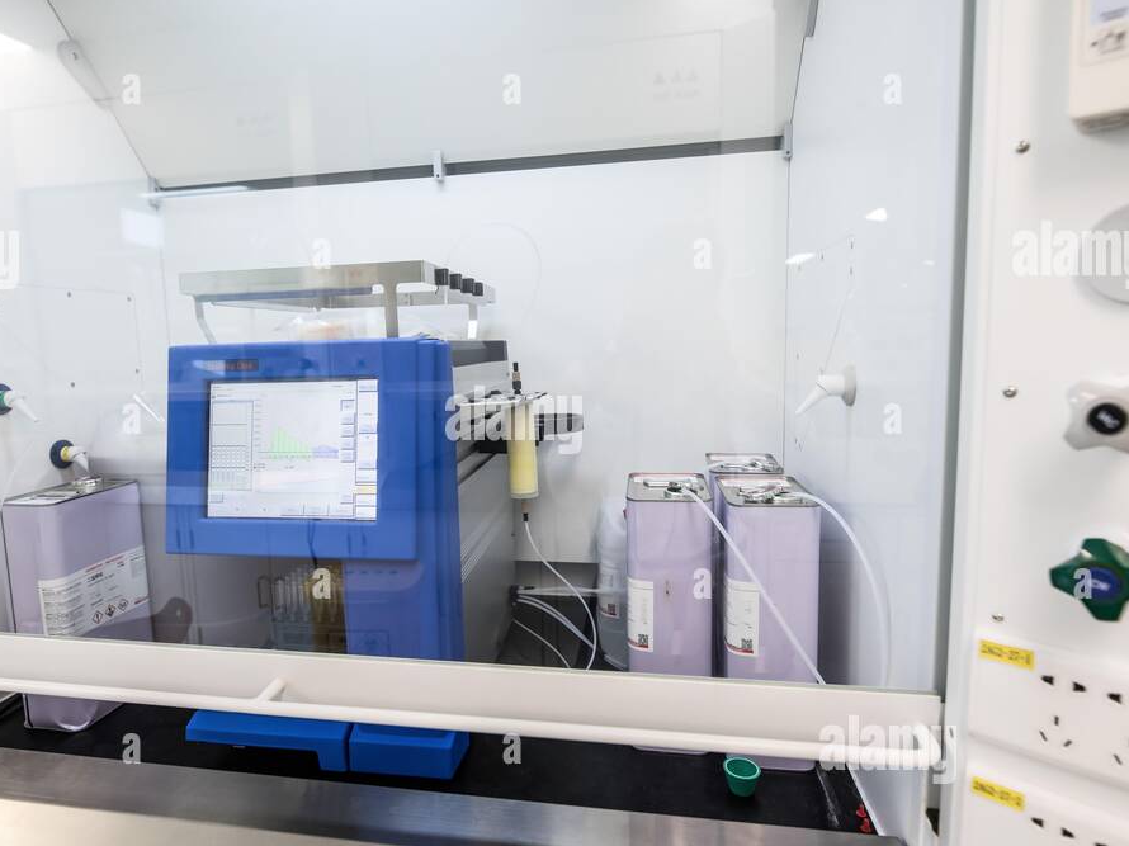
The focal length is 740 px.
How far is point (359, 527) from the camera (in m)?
0.834
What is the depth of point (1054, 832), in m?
0.554
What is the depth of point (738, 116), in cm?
108.6
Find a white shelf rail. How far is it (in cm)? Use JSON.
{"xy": [414, 690], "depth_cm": 74.7}
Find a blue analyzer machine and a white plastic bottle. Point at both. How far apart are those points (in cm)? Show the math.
Blue analyzer machine: pixel (331, 514), depth: about 84.9 cm
White plastic bottle: pixel (612, 580), depth: about 106.1 cm
Difference across the image: about 36.7 cm
Depth difference = 106.1 - 84.9 = 21.2 cm
Total distance = sqrt(difference across the image^2 + depth difference^2) = sqrt(36.7^2 + 21.2^2) = 42.4 cm
